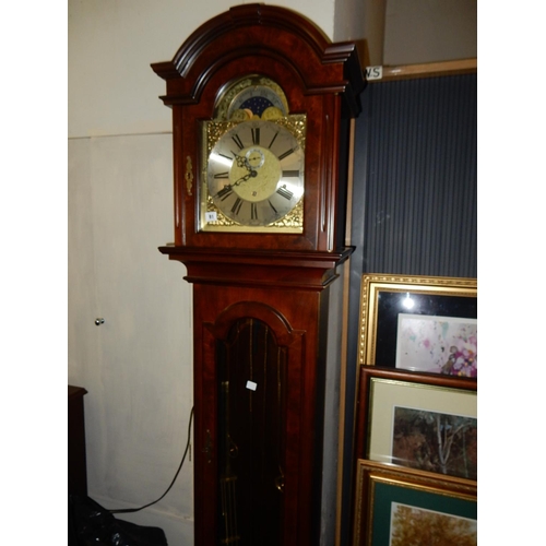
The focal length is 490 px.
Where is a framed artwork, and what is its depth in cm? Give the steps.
Pixel: (418, 420)
Edge pixels: (358, 398), (476, 443)
Apparent size = √((476 - 358)² + (443 - 398)²) = 126 px
Real size ≈ 38.7 cm
Depth = focal length × real size / apparent size = 490 × 38.7 / 126 = 150.5 cm
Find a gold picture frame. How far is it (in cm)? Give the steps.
Pixel: (398, 303)
Edge pixels: (358, 330), (476, 280)
Apparent size = √((476 - 358)² + (330 - 280)²) = 128 px
Real size ≈ 39.6 cm
Depth = focal length × real size / apparent size = 490 × 39.6 / 128 = 151.6 cm
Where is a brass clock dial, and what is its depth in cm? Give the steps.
Pixel: (254, 175)
Edge pixels: (235, 230), (273, 121)
Apparent size = √((273 - 235)² + (230 - 121)²) = 115 px
Real size ≈ 27.6 cm
Depth = focal length × real size / apparent size = 490 × 27.6 / 115 = 117.6 cm
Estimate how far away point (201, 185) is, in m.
1.213
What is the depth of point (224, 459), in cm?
130.1
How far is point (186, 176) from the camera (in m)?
1.211
